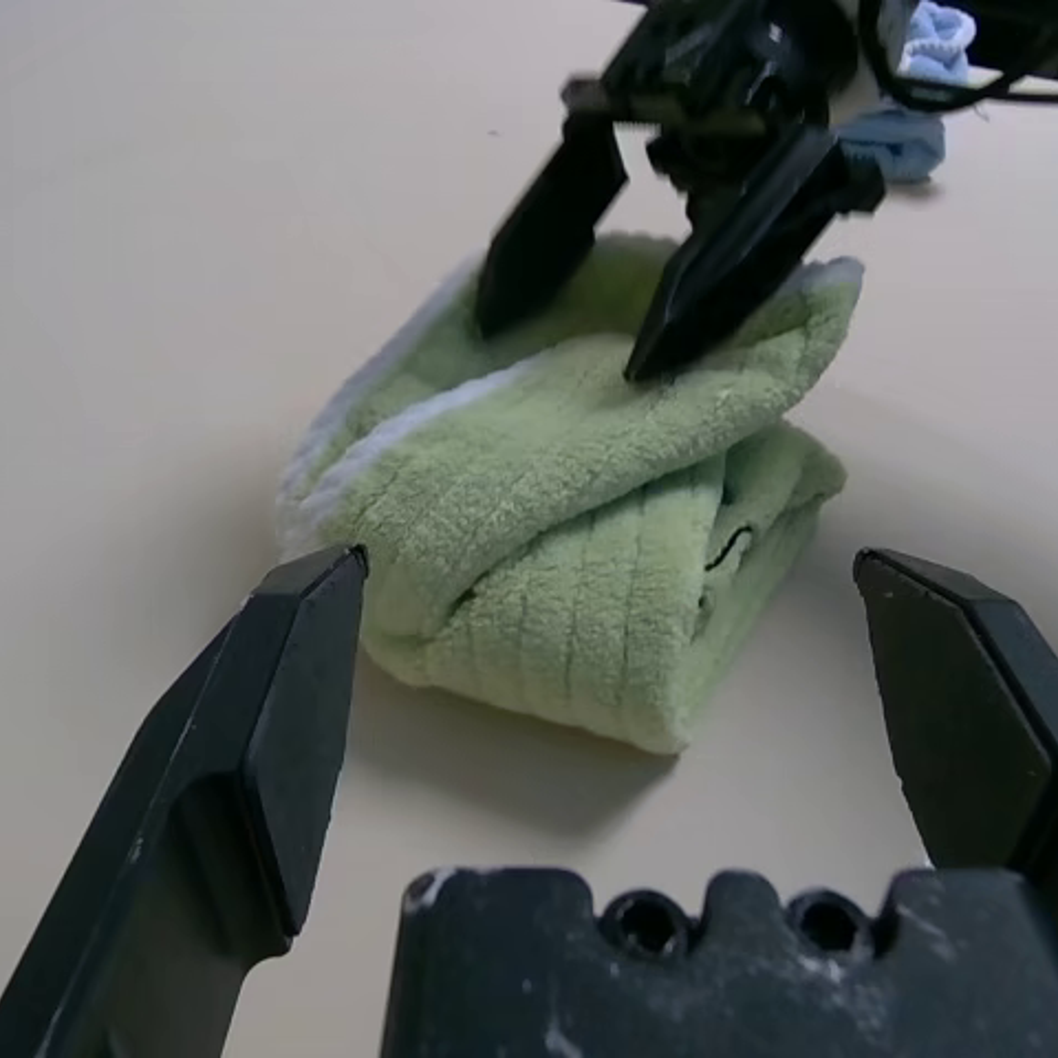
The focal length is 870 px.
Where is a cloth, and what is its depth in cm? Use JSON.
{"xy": [580, 534], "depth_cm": 20.6}
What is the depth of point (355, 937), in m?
0.202
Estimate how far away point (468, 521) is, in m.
0.199
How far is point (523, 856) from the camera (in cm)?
21.7
